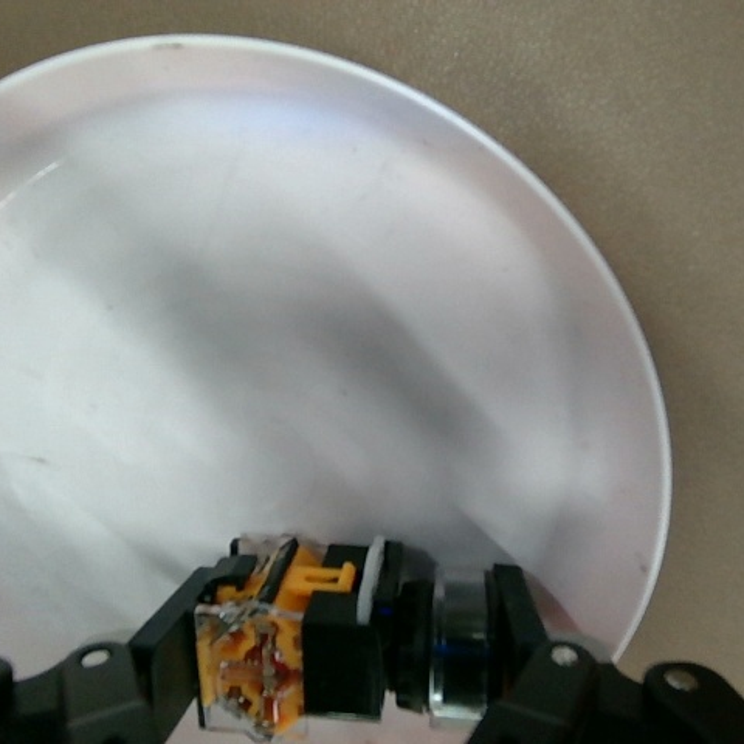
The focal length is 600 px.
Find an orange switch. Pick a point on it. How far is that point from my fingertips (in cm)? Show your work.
Where the fingertips would meet: at (361, 592), depth ≈ 16.4 cm
Orange switch: at (261, 657), depth ≈ 12.2 cm
Ahead = object depth - fingertip depth = 12.2 - 16.4 = -4.2 cm
Right of the fingertips ≈ -1.8 cm
Down from the fingertips ≈ -0.2 cm
Distance = √(ahead² + right² + down²) = √((-4.2)² + (-1.8)² + (-0.2)²) = 4.6 cm
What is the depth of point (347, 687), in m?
0.120
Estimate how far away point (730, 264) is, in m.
0.123
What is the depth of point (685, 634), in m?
0.149
